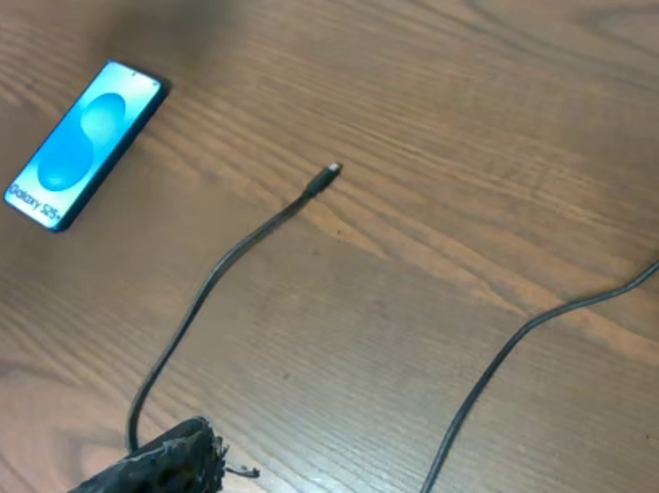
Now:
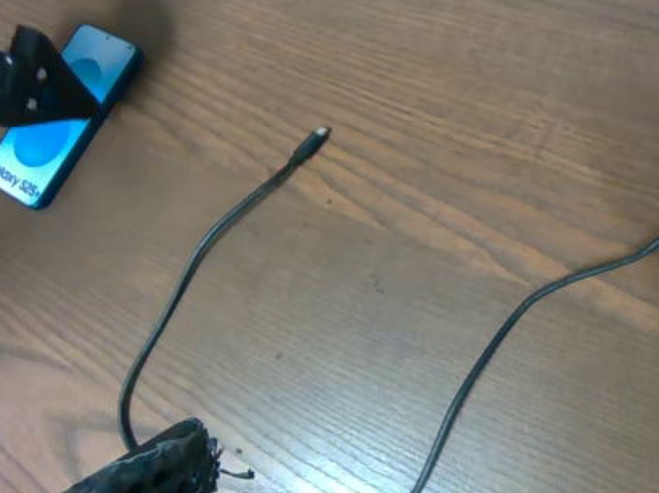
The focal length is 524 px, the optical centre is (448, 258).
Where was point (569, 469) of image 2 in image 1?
[561, 488]
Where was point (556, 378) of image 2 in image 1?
[549, 401]
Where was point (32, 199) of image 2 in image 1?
[53, 222]
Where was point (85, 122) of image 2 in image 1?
[108, 152]
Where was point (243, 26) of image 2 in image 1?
[262, 68]
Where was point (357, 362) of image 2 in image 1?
[361, 383]
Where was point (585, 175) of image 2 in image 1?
[577, 214]
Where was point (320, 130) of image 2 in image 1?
[332, 166]
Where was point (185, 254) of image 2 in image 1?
[199, 278]
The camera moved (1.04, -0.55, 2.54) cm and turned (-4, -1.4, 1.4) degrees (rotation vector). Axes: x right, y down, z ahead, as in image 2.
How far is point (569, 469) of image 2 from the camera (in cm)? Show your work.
In image 1: (561, 488)
Lens distortion: small
With the camera's turn undone = (561, 488) rotated by (4, 1.4, -1.4) degrees = (576, 444)
Disparity in y = 444 - 469 = -25 px
Pixels from centre = 444 - 258 = 186 px
Depth = (focal length * move down - pixels from centre * move ahead) / disparity = (524 * (-0.55) - 186 * 2.54) / (-25) = (-288.2 - 472.44) / (-25) = -760.64 / (-25) = 30.4 cm
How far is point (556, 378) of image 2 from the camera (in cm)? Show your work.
In image 1: (549, 401)
Lens distortion: small
With the camera's turn undone = (549, 401) rotated by (4, 1.4, -1.4) degrees = (564, 360)
Disparity in y = 360 - 378 = -18 px
Pixels from centre = 360 - 258 = 102 px
Depth = (focal length * move down - pixels from centre * move ahead) / disparity = (524 * (-0.55) - 102 * 2.54) / (-18) = (-288.2 - 259.08) / (-18) = -547.28 / (-18) = 30.4 cm
